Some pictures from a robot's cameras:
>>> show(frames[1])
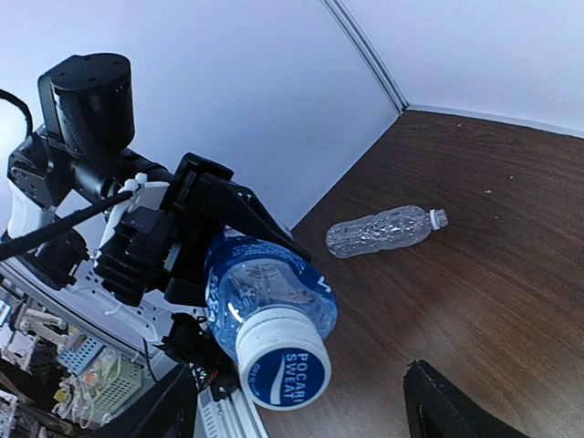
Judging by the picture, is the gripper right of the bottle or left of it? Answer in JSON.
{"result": "left"}

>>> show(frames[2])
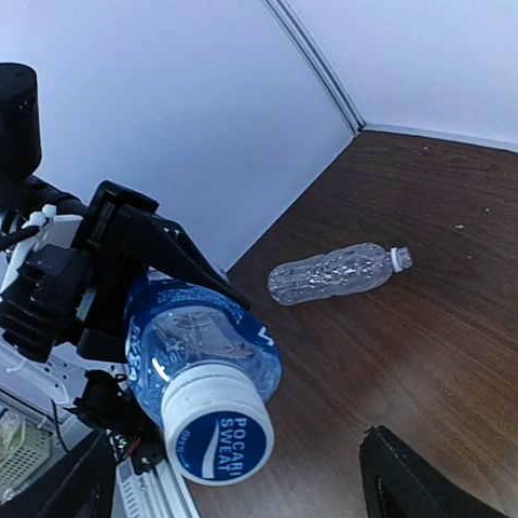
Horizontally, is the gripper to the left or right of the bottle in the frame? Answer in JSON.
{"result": "left"}

